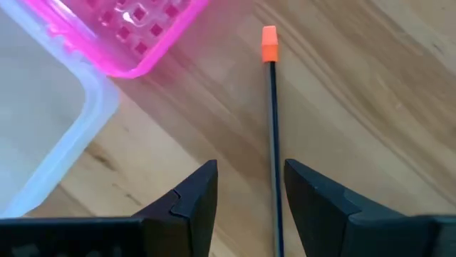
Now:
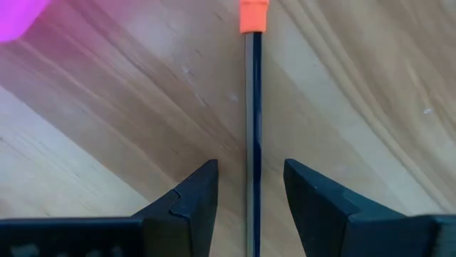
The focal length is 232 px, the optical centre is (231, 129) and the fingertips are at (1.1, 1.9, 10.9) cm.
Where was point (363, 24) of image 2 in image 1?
[342, 54]
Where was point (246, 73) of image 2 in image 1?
[268, 87]
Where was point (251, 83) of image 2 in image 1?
[271, 93]
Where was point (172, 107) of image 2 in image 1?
[226, 112]
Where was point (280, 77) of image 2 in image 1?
[290, 89]
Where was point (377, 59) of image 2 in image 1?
[355, 74]
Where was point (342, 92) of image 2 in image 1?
[334, 98]
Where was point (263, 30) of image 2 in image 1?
[276, 60]
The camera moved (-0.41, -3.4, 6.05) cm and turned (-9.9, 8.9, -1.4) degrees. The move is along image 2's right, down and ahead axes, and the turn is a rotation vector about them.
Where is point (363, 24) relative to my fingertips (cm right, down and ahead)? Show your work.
Same point in image 1: (342, 54)
Lens distortion: small
Corrected for the turn = (342, 54) rotated by (9.9, -8.9, 1.4) degrees = (309, 15)
Disparity in x = 309 − 363 = -54 px
Pixels from centre = 309 − 231 = 78 px
Depth = (focal length × move right − pixels from centre × move ahead) ÷ disparity = (232 × (-0.41) − 78 × 6.05) ÷ (-54) = (-95.12 − 471.9) ÷ (-54) = -567.02 ÷ (-54) = 10.5 cm
Right of the camera = (x − centre x) × depth ÷ focal length = (363 − 231) × 10.5 ÷ 232 = 6.0 cm
Down from the camera = (y − centre y) × depth ÷ focal length = (24 − 129) × 10.5 ÷ 232 = -4.8 cm
Offset = (right, down, depth) − fingertips = (6.0, -4.8, 10.5) − (1.1, 1.9, 10.9) = (4.9, -6.7, -0.4) cm
Would the fingertips close on that exact spot? no
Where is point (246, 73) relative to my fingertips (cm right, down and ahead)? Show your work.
Same point in image 1: (268, 87)
Lens distortion: small
Corrected for the turn = (268, 87) rotated by (9.9, -8.9, 1.4) degrees = (234, 45)
Disparity in y = 45 − 73 = -28 px
Pixels from centre = 45 − 129 = -84 px
Depth = (focal length × move down − pixels from centre × move ahead) ÷ disparity = (232 × (-3.4) − (-84) × 6.05) ÷ (-28) = (-788.8 − (-508.2)) ÷ (-28) = -280.6 ÷ (-28) = 10.0 cm
Right of the camera = (x − centre x) × depth ÷ focal length = (246 − 231) × 10.0 ÷ 232 = 0.6 cm
Down from the camera = (y − centre y) × depth ÷ focal length = (73 − 129) × 10.0 ÷ 232 = -2.4 cm
Offset = (right, down, depth) − fingertips = (0.6, -2.4, 10.0) − (1.1, 1.9, 10.9) = (-0.5, -4.3, -0.9) cm
Would the fingertips close on that exact spot? no
